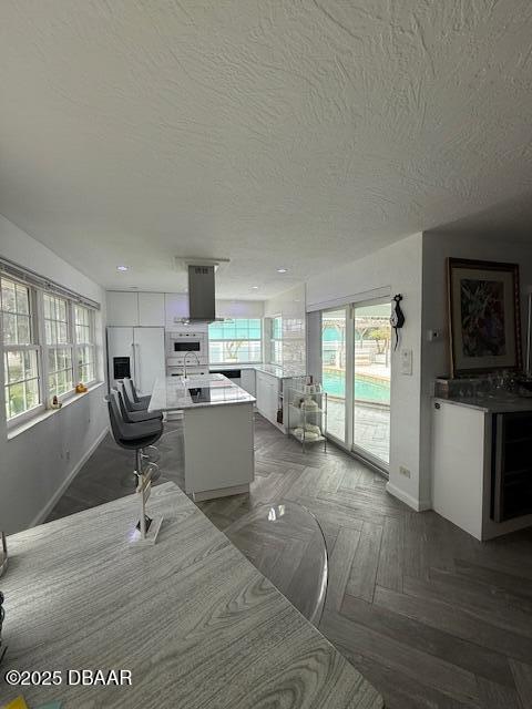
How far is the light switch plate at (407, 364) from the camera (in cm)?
277.5
